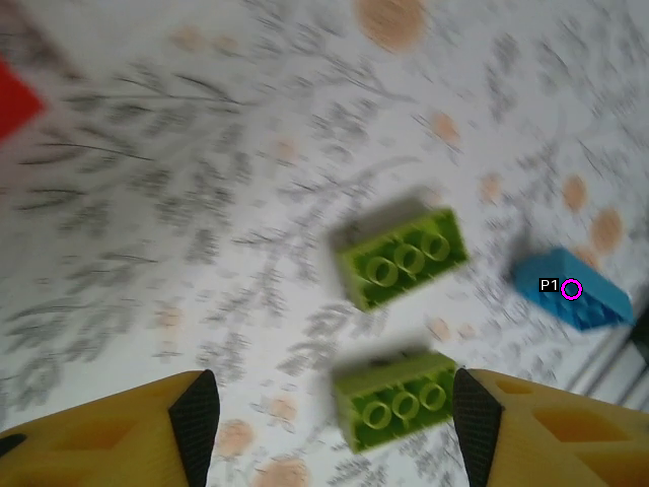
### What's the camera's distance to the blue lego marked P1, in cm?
22.6

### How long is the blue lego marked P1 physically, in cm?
6.7

